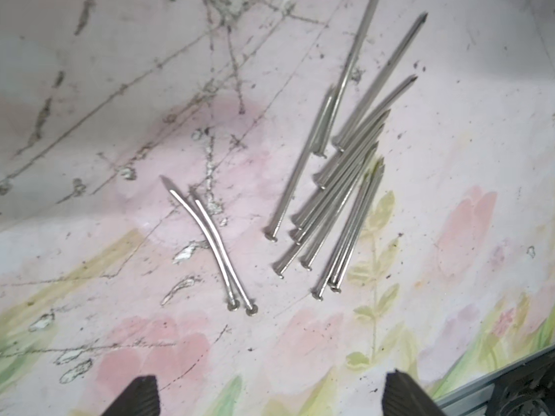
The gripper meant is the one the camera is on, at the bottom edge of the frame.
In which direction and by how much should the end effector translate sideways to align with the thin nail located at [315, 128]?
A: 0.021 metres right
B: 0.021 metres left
A
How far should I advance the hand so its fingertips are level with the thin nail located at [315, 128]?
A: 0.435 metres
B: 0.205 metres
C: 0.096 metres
C
